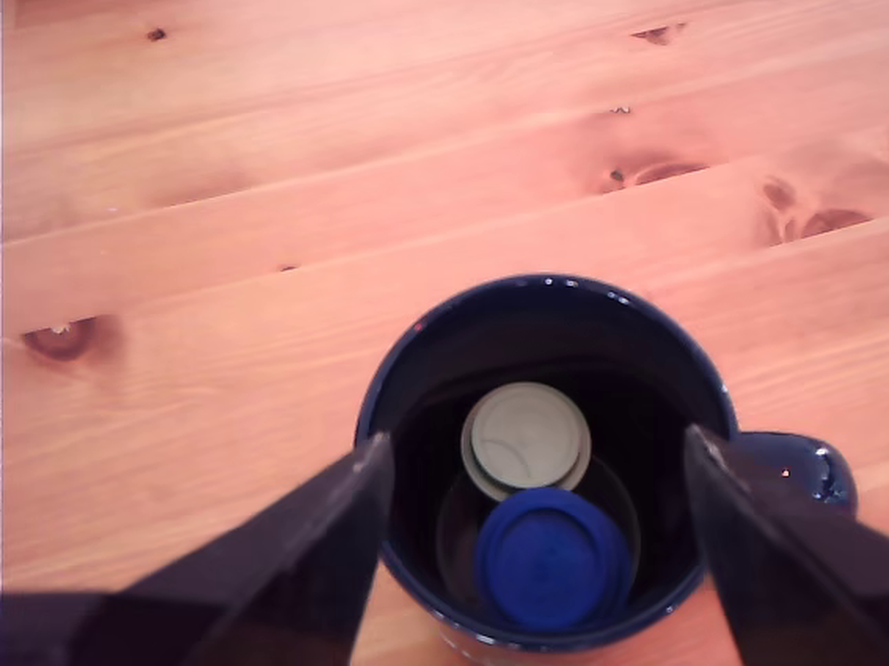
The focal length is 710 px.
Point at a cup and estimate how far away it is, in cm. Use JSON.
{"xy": [574, 335], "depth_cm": 18.6}
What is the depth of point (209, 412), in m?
0.258
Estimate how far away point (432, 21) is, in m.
0.372
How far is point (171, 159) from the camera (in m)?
0.322
